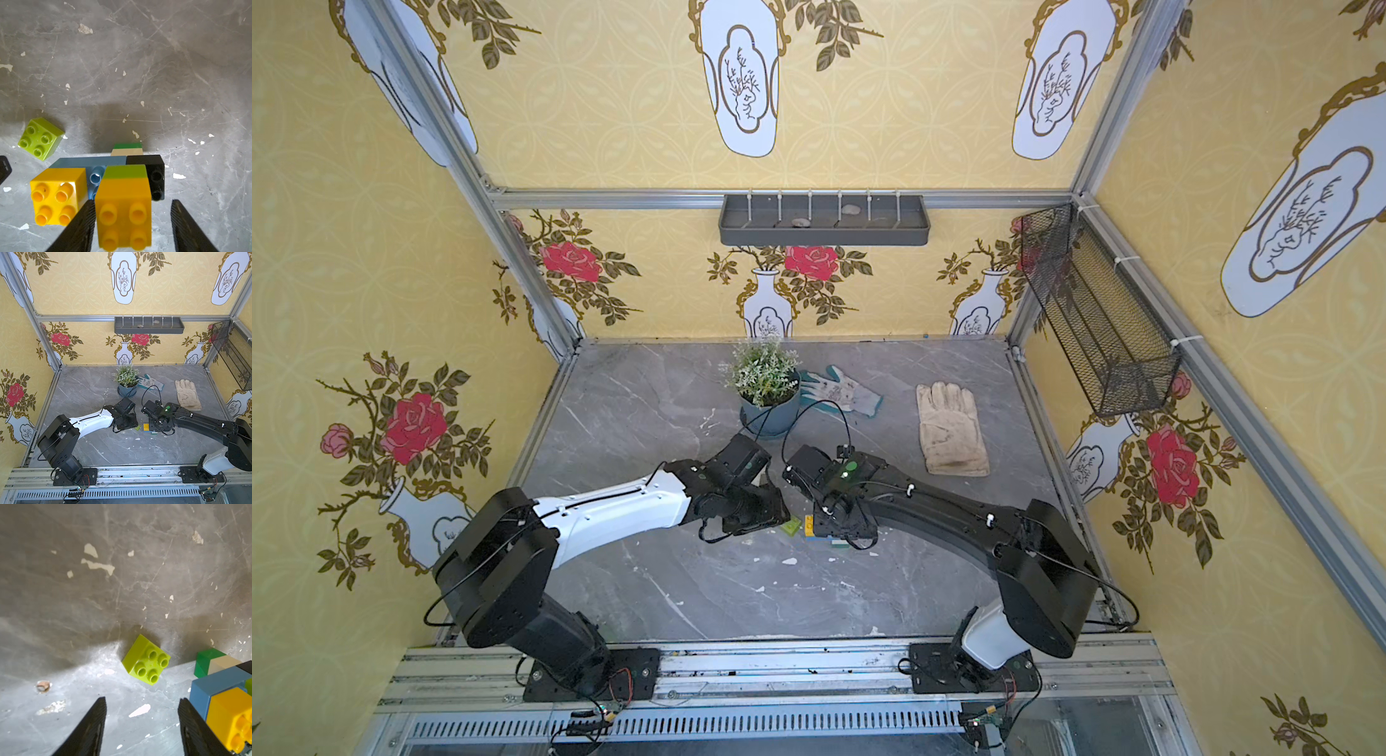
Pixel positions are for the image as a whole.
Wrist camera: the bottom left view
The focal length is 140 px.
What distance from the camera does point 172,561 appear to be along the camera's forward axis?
125 mm

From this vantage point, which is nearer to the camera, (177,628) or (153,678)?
(153,678)

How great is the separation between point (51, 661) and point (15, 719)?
4.9 cm

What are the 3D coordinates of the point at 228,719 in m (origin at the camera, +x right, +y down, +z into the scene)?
(0.071, 0.058, 0.091)

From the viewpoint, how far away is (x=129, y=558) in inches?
4.38

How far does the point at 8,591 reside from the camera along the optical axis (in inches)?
3.66

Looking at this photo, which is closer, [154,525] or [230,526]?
[154,525]

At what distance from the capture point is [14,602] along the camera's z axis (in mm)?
96

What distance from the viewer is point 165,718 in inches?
7.25

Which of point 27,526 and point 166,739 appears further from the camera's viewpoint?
point 166,739

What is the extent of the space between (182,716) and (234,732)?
0.141 feet

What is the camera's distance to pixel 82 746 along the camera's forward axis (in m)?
0.064

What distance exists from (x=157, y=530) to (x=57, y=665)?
5.10 inches

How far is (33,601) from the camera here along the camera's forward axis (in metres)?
0.099

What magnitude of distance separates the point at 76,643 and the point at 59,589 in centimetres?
3.9

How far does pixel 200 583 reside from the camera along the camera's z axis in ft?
0.470

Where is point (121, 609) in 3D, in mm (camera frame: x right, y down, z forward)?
(-4, -17, 121)
